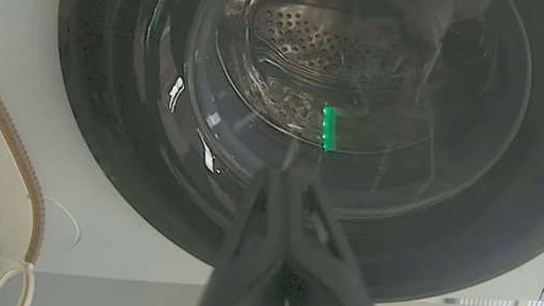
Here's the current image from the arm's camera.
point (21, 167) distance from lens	52.8 cm
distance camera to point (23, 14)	44.3 cm
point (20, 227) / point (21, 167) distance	6.4 cm
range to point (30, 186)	53.9 cm
